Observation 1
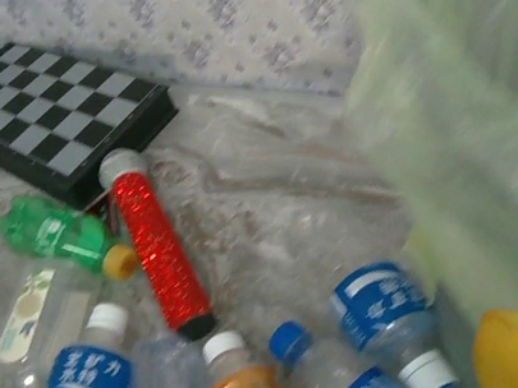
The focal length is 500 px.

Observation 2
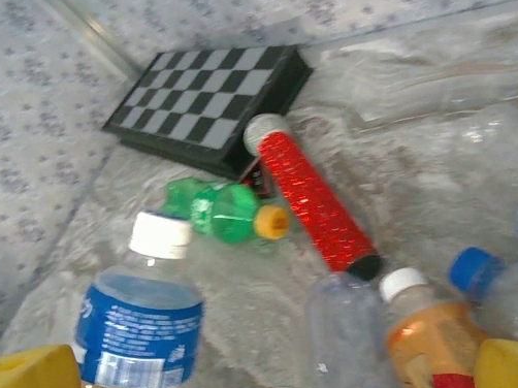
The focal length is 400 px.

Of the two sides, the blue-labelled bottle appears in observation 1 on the right.
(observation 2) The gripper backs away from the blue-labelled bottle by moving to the right.
